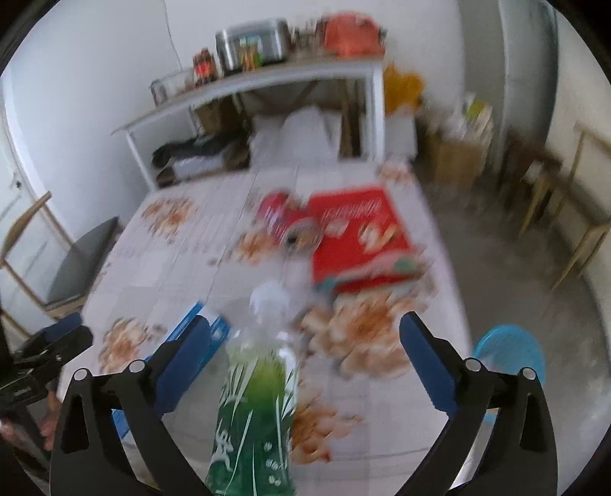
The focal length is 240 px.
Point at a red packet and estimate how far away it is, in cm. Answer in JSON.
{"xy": [366, 248], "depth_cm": 30.6}
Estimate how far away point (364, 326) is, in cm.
23.4
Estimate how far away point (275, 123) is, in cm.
119.9
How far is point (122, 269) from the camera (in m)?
0.37
